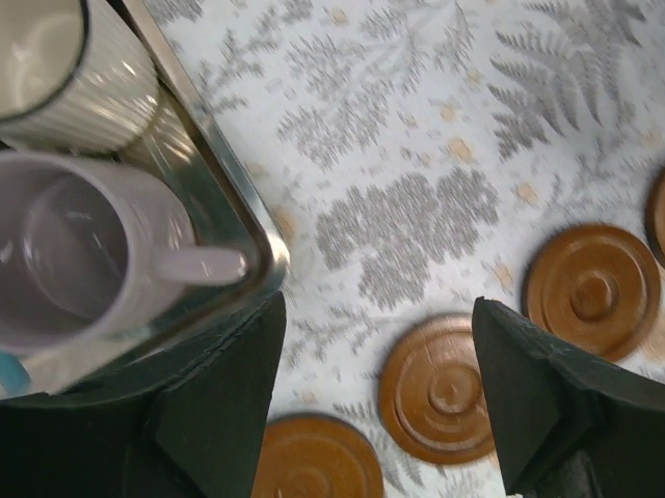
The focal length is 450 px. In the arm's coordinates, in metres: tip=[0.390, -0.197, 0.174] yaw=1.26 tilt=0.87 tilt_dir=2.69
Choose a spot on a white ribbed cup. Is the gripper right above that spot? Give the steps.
White ribbed cup: pixel (35, 62)
Where the gripper would land: (346, 277)
Error right in the picture ≈ -0.188 m
Error up in the picture ≈ 0.133 m
Picture right, in the arm's axes = (cos(yaw), sin(yaw)) = (cos(1.26), sin(1.26)) = (0.306, 0.952)
Picture up, in the arm's axes = (-sin(yaw), cos(yaw)) = (-0.952, 0.306)
Move = error right * picture right + error up * picture up = -0.188 * (0.306, 0.952) + 0.133 * (-0.952, 0.306) = (-0.184, -0.138) m
Target = tip + move = (0.390, -0.197) + (-0.184, -0.138) = (0.206, -0.335) m
Length of the move = sqrt((-0.184)^2 + (-0.138)^2) = 0.230 m
Lined up (within 0.02 m)? 0.230 >= 0.02, so no
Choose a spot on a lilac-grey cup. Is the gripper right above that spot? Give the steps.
Lilac-grey cup: pixel (56, 249)
Where the gripper would land: (346, 277)
Error right in the picture ≈ -0.182 m
Error up in the picture ≈ 0.019 m
Picture right, in the arm's axes = (cos(yaw), sin(yaw)) = (cos(1.26), sin(1.26)) = (0.306, 0.952)
Picture up, in the arm's axes = (-sin(yaw), cos(yaw)) = (-0.952, 0.306)
Move = error right * picture right + error up * picture up = -0.182 * (0.306, 0.952) + 0.019 * (-0.952, 0.306) = (-0.074, -0.167) m
Target = tip + move = (0.390, -0.197) + (-0.074, -0.167) = (0.316, -0.364) m
Length of the move = sqrt((-0.074)^2 + (-0.167)^2) = 0.183 m
Lined up (within 0.02 m)? 0.183 >= 0.02, so no
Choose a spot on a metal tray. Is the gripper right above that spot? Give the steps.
Metal tray: pixel (223, 197)
Where the gripper would land: (346, 277)
Error right in the picture ≈ -0.080 m
Error up in the picture ≈ 0.053 m
Picture right, in the arm's axes = (cos(yaw), sin(yaw)) = (cos(1.26), sin(1.26)) = (0.306, 0.952)
Picture up, in the arm's axes = (-sin(yaw), cos(yaw)) = (-0.952, 0.306)
Move = error right * picture right + error up * picture up = -0.080 * (0.306, 0.952) + 0.053 * (-0.952, 0.306) = (-0.075, -0.060) m
Target = tip + move = (0.390, -0.197) + (-0.075, -0.060) = (0.315, -0.257) m
Length of the move = sqrt((-0.075)^2 + (-0.060)^2) = 0.096 m
Lined up (within 0.02 m)? 0.096 >= 0.02, so no
